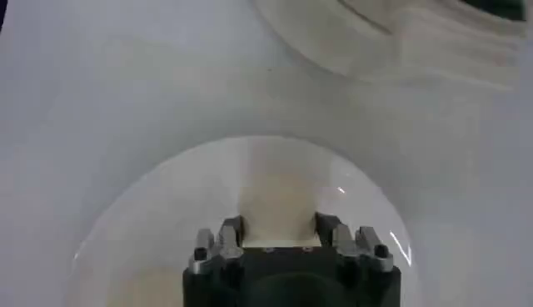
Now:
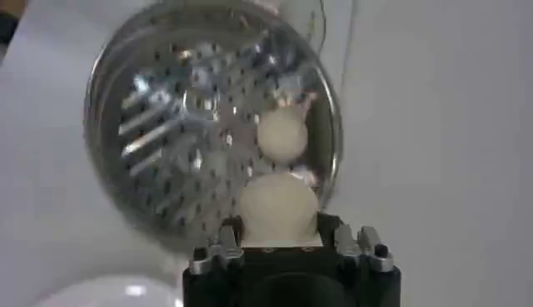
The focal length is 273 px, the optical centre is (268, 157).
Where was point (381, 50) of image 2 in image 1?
out of view
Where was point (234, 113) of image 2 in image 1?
out of view
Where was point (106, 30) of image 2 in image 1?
out of view
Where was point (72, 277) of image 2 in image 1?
[197, 145]
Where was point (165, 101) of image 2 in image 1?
out of view
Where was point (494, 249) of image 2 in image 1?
out of view
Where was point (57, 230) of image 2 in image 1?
[168, 70]
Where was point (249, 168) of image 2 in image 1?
out of view
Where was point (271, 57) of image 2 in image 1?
out of view
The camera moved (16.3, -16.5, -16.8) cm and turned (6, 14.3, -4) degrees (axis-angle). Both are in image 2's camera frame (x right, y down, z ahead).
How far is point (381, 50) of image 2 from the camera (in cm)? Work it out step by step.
Same point in image 1: out of view, so can't triangulate
Estimated depth ≈ 68.3 cm
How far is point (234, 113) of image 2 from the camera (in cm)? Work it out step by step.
Same point in image 1: out of view, so can't triangulate
Estimated depth ≈ 37.2 cm
